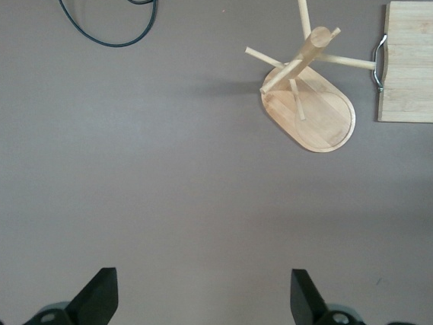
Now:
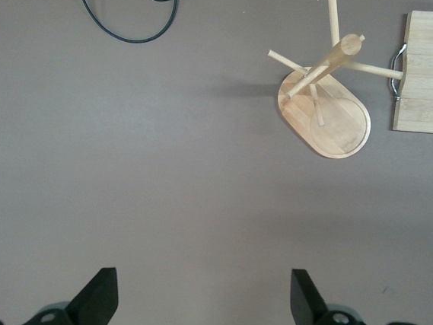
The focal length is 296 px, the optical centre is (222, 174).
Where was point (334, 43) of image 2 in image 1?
[306, 37]
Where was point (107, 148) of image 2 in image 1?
[94, 153]
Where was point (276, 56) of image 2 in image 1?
[254, 53]
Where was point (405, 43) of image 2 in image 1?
[386, 34]
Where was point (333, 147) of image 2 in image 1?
[319, 141]
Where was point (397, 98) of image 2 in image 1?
[380, 89]
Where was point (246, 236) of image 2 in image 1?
[237, 234]
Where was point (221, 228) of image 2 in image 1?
[212, 228]
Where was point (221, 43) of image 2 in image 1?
[202, 43]
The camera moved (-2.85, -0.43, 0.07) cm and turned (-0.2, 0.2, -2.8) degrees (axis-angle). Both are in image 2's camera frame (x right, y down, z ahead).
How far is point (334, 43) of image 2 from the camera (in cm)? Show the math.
In image 1: (306, 37)
Lens distortion: small
Corrected for the turn = (306, 37) rotated by (0.2, -0.2, 2.8) degrees = (312, 40)
Shift in x = 312 - 334 = -22 px
Pixels from centre = 312 - 222 = 90 px
Depth = (focal length * move right - pixels from centre * move ahead) / shift = (296 * (-2.85) - 90 * 0.07) / (-22) = (-843.6 - 6.3) / (-22) = -849.9 / (-22) = 38.6 cm
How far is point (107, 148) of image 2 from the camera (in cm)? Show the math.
In image 1: (94, 153)
Lens distortion: small
Corrected for the turn = (94, 153) rotated by (0.2, -0.2, 2.8) degrees = (94, 146)
Shift in x = 94 - 107 = -13 px
Pixels from centre = 94 - 222 = -128 px
Depth = (focal length * move right - pixels from centre * move ahead) / shift = (296 * (-2.85) - (-128) * 0.07) / (-13) = (-843.6 - (-8.96)) / (-13) = -834.64 / (-13) = 64.2 cm
